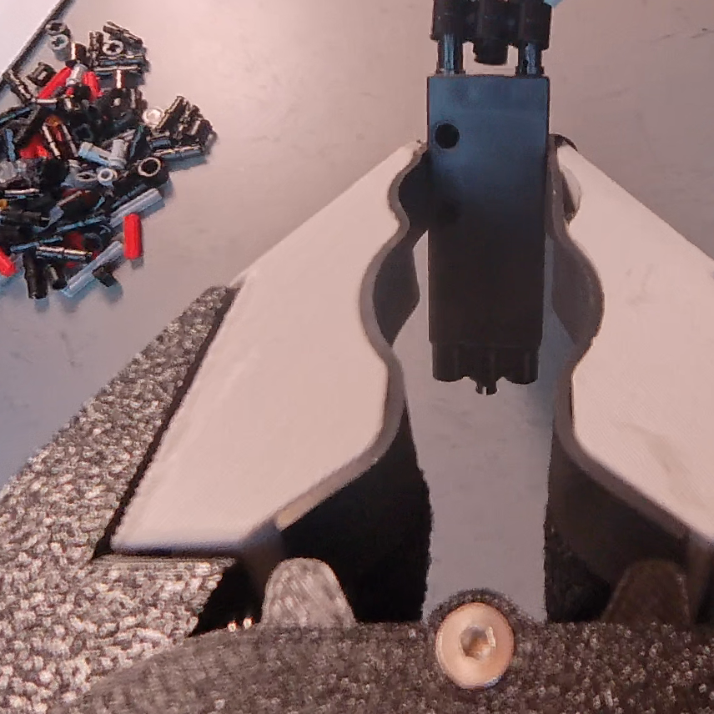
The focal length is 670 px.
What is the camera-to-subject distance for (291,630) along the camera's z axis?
0.200ft

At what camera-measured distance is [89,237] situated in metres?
0.25

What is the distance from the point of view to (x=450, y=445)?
0.729 ft

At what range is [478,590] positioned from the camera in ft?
0.69
